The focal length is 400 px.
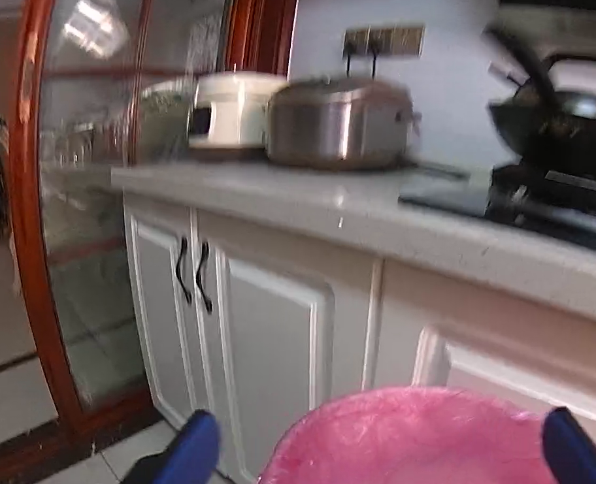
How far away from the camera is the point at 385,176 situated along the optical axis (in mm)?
768

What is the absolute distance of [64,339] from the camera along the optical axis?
40.90 inches

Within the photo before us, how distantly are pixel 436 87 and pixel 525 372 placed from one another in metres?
0.80

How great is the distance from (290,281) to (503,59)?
72.3 centimetres

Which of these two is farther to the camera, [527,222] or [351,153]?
[351,153]

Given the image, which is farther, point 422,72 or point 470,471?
point 422,72

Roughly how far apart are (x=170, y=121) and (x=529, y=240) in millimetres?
1133

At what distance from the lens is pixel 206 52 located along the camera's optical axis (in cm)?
121.1

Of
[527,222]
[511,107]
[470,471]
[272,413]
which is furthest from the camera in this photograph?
[272,413]

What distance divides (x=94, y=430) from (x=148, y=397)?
229 millimetres

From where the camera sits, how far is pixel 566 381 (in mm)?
299

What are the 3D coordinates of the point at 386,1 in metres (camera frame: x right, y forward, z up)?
(0.208, 0.983, 0.692)

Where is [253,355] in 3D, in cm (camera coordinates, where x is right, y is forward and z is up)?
(-7.7, 65.0, -18.5)

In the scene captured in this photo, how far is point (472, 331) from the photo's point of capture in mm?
364

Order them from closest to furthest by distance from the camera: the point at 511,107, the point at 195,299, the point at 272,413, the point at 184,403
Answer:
the point at 511,107 < the point at 272,413 < the point at 195,299 < the point at 184,403

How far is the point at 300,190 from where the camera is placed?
1.737 ft

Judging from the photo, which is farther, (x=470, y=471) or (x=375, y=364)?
(x=375, y=364)

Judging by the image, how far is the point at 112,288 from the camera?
1.16 meters

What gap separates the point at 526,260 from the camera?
0.29 m

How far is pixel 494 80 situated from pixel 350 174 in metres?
0.44

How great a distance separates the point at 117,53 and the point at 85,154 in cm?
30.0

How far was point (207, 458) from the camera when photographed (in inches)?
4.03

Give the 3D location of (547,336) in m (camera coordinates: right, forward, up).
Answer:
(0.222, 0.303, -0.080)
